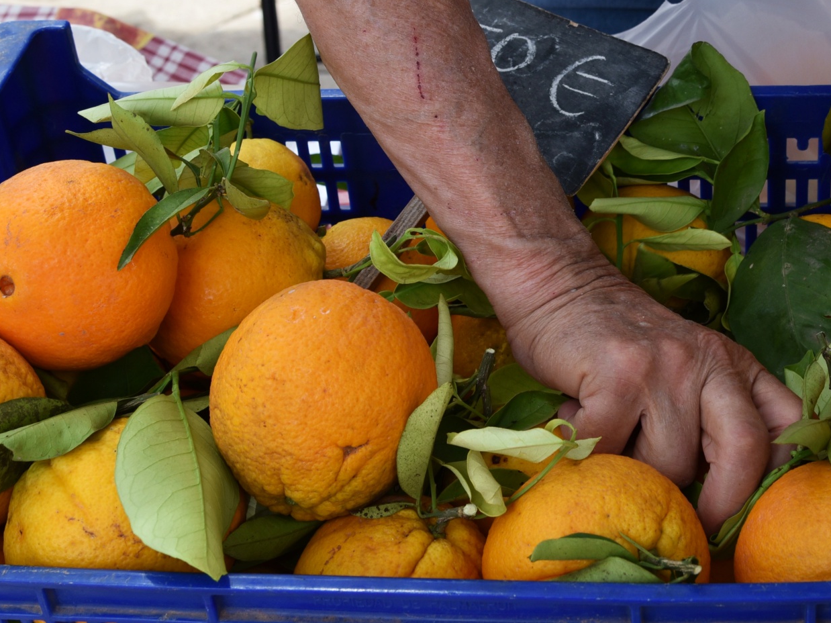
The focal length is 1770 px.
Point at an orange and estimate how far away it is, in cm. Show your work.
Position in the image: (319, 396)
Endpoints: (270, 509), (364, 291)
Apparent span = sqrt((364 - 270)^2 + (509 - 291)^2) = 237 px
Actual span ≈ 9.2 cm
Distance from the camera = focal length * actual span / apparent span = 1770 * 9.2 / 237 = 68.7 cm
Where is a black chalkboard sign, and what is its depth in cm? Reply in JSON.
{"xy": [564, 80], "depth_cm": 87.1}
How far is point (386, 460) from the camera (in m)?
0.70
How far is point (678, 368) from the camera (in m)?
0.74
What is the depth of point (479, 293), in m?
0.80
